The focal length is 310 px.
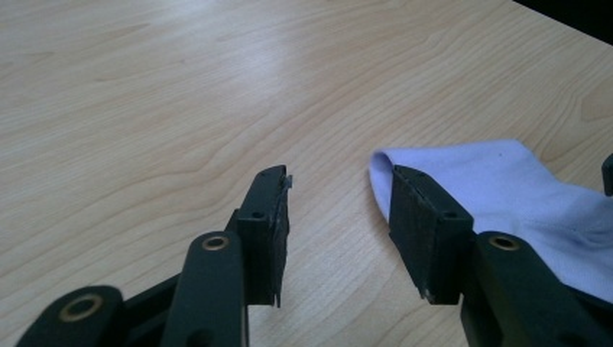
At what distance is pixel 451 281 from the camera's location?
2.94 inches

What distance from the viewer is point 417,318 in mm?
134

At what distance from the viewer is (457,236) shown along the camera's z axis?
2.78 inches

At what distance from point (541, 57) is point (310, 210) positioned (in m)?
0.240

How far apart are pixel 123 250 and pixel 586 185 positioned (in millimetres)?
251

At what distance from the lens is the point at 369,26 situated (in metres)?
0.269

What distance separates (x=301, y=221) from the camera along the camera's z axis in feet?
0.521

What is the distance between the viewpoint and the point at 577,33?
0.278m

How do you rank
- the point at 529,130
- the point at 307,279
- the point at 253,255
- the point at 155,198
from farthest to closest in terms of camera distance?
the point at 529,130
the point at 155,198
the point at 307,279
the point at 253,255

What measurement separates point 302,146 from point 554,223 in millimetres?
133

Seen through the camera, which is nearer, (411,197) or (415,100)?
(411,197)

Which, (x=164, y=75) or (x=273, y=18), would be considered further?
(x=273, y=18)

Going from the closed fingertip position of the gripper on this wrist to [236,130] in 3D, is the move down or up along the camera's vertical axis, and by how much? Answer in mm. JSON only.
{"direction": "up", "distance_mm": 34}

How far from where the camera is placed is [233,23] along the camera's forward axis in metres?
0.261

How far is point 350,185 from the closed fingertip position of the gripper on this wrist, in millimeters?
61

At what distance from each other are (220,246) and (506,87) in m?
0.245

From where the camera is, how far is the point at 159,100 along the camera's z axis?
0.671 feet

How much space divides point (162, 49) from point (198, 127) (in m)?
0.091

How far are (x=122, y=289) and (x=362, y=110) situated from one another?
16.6 cm

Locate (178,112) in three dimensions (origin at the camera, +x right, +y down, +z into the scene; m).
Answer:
(-0.082, -0.039, 0.200)

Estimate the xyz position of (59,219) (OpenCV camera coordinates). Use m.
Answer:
(-0.122, 0.022, 0.154)

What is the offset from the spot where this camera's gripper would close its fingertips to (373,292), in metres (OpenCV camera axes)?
(0.020, 0.046, 0.026)

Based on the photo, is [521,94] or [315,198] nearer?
[315,198]

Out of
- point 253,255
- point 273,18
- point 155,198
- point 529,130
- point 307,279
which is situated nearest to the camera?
point 253,255

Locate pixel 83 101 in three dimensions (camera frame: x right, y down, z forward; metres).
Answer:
(-0.144, -0.046, 0.201)

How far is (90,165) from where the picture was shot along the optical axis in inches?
6.80

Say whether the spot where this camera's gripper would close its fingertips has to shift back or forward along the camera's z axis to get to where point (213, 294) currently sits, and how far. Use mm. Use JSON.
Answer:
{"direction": "back", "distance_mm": 59}
